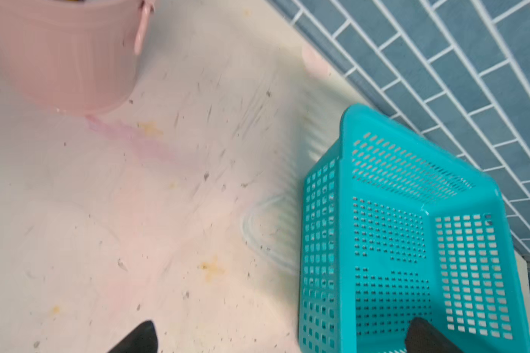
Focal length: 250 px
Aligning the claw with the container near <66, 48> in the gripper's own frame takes 5.0in left and 3.3in up.
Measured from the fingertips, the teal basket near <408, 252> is 15.7in away.
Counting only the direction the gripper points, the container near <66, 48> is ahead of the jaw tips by 4.2in.
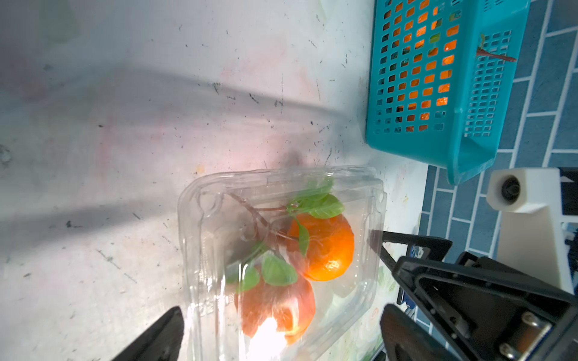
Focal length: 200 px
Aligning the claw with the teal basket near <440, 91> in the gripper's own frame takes 5.8in right and 3.2in up.
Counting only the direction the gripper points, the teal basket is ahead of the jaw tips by 5.7in.
